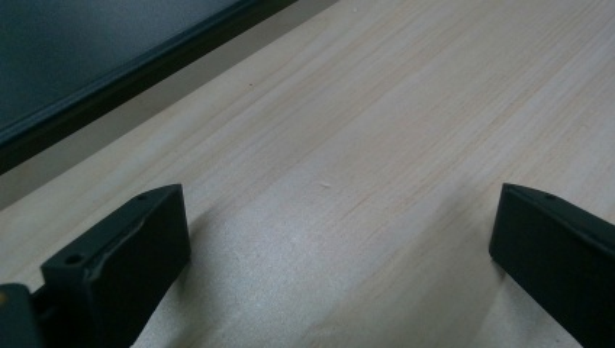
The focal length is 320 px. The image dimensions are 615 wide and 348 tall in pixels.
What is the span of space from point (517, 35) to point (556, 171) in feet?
0.27

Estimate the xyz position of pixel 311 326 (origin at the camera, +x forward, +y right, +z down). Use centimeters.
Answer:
(11.5, 0.1, 5.6)

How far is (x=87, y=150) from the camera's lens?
147 mm

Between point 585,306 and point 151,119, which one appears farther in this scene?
point 151,119

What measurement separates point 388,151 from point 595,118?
3.92 inches

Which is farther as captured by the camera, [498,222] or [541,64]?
[541,64]

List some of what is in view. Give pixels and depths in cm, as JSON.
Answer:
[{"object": "wooden table", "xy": [377, 145], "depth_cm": 14.4}]

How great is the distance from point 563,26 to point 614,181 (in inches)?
3.70

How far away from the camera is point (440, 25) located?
0.573ft

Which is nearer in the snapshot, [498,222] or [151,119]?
[498,222]

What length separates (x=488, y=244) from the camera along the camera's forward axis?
0.12 m

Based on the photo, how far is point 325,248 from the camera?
0.414 feet

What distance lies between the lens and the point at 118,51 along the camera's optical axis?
0.518ft

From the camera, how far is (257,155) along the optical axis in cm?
14.3

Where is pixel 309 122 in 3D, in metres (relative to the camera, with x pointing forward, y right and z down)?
(0.150, 0.001, -0.025)

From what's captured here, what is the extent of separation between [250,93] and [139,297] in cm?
11.0

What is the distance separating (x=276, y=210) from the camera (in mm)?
133

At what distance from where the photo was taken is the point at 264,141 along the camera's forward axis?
0.480ft
